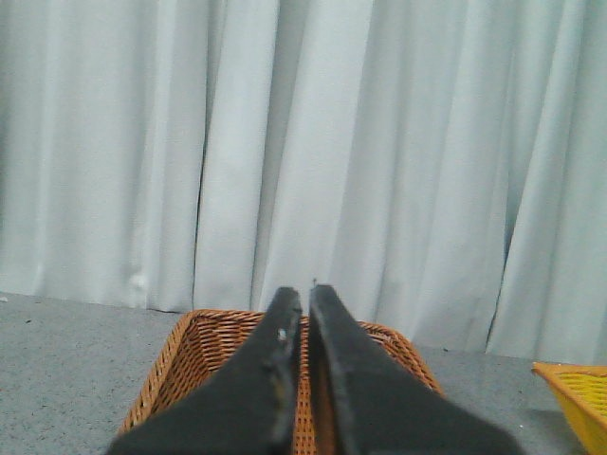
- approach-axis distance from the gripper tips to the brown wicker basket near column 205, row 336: 32.7 centimetres.
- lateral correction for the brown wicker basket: Left.
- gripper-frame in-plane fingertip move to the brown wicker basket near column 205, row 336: 10.1 centimetres to the left and 23.4 centimetres down.
